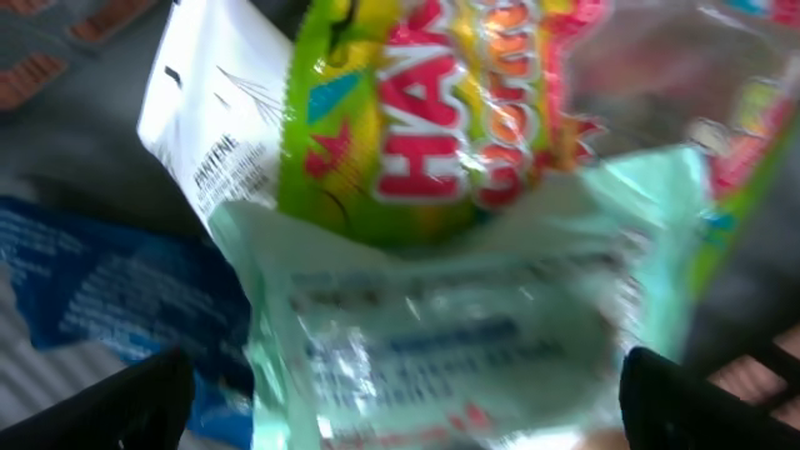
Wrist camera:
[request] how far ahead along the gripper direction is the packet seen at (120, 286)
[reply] about 3.6 cm
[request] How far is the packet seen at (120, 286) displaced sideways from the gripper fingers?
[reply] 8.9 cm left
